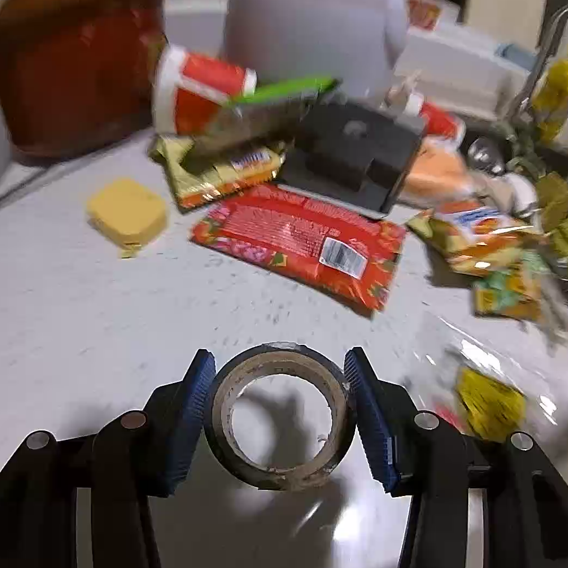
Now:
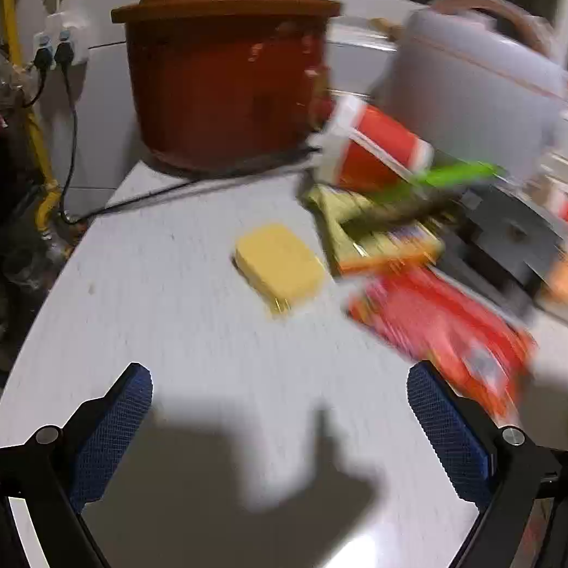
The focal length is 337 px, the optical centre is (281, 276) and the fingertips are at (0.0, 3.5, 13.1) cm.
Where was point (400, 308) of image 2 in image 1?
[242, 222]
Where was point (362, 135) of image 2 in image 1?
[188, 80]
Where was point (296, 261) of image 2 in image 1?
[139, 203]
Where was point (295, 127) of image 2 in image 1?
[139, 93]
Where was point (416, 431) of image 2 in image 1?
[277, 331]
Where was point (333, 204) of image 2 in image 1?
[173, 149]
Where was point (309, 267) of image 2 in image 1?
[151, 205]
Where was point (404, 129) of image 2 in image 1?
[230, 65]
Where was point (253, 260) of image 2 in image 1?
[102, 212]
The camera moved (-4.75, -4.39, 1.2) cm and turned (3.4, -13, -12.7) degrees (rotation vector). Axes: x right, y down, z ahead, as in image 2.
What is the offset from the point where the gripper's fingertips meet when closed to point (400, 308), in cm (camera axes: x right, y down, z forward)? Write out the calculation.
In image 1: (242, 222)
Lens distortion: too large to triangulate
Depth by eye ≈ 21.5 cm
Right of the camera ≈ 8.0 cm
Down from the camera ≈ 2.1 cm
Offset = (right, down, depth) - fingertips = (8.0, 2.1, 21.5) - (0.0, 3.5, 13.1) = (8.0, -1.4, 8.4) cm
Would closing now pinch that exact spot? no
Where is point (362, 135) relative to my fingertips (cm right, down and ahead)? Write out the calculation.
In image 1: (188, 80)
Lens distortion: too large to triangulate
Depth by eye ≈ 23.6 cm
Right of the camera ≈ 6.1 cm
Down from the camera ≈ -10.8 cm
Offset = (right, down, depth) - fingertips = (6.1, -10.8, 23.6) - (0.0, 3.5, 13.1) = (6.1, -14.3, 10.5) cm
Would closing now pinch that exact spot? no
